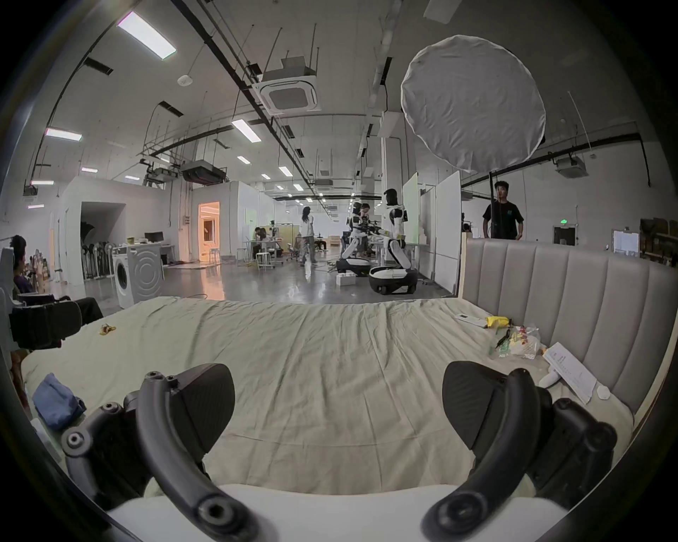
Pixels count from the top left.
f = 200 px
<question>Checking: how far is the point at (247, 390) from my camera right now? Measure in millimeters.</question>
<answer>373 mm.</answer>
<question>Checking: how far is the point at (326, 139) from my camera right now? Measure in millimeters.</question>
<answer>6179 mm.</answer>
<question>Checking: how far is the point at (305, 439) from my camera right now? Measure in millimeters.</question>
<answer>265 mm.</answer>
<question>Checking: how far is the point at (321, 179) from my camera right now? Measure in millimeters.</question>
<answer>7300 mm.</answer>
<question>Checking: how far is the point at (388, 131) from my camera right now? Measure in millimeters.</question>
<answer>4068 mm.</answer>
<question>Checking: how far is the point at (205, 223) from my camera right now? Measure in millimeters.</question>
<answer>6291 mm.</answer>
